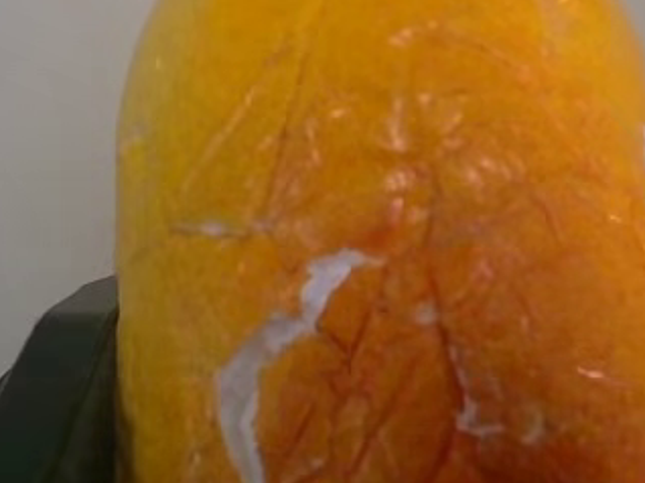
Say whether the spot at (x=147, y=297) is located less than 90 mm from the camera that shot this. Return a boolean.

true

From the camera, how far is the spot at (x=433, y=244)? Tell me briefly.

Close to 58 mm.

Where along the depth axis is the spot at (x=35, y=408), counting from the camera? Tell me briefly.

Roughly 63 mm.

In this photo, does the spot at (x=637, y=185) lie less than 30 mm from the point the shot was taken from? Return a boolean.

false

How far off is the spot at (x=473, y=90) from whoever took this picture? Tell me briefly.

I'd estimate 60 mm.

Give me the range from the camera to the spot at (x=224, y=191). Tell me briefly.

About 62 mm.

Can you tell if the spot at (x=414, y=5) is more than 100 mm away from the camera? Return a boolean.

false

